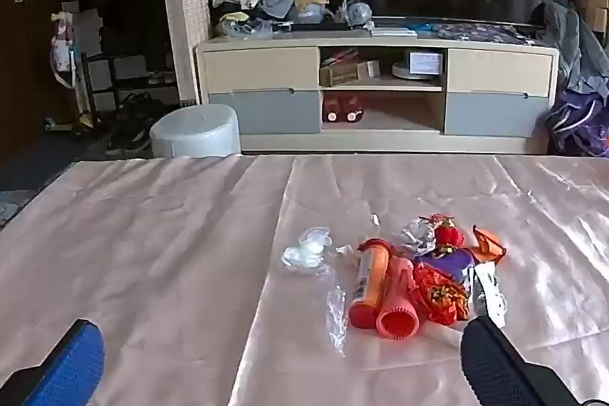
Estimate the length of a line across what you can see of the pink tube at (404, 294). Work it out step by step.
Physical size ~ 7.0 cm
Endpoints: (393, 340), (412, 264)
Apparent size = sqrt((412 - 393)**2 + (340 - 264)**2) = 78 px
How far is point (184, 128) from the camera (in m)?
1.438
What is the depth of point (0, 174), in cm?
186.0
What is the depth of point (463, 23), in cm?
174.8
